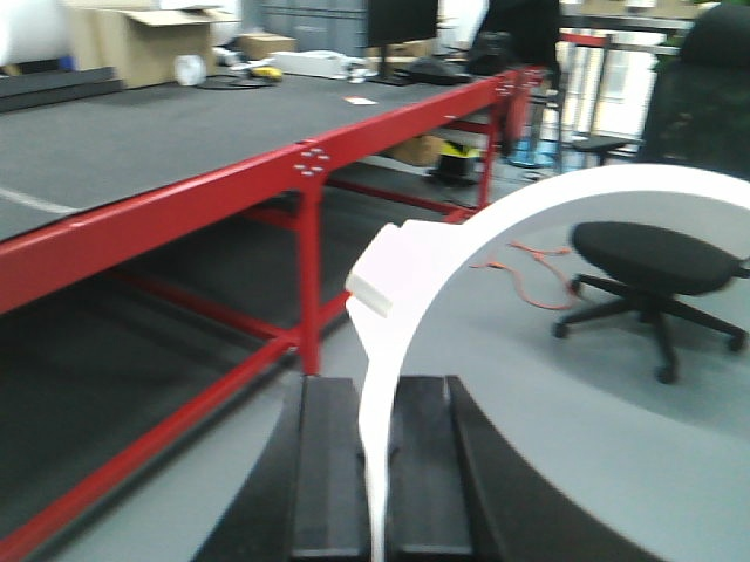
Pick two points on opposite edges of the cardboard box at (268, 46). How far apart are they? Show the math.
True size: about 25.5 cm
Edge pixels: (238, 46), (295, 46)
Apparent size = 295 - 238 = 57 px
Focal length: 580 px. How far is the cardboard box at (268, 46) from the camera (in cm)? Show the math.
Depth = focal length * true size / apparent size = 580 * 25.5 / 57 = 259.5 cm
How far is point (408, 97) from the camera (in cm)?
198.2
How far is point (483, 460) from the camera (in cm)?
8.6
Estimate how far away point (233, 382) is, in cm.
156.8
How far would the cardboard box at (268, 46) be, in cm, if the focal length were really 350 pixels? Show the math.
Depth = focal length * true size / apparent size = 350 * 25.5 / 57 = 156.6 cm
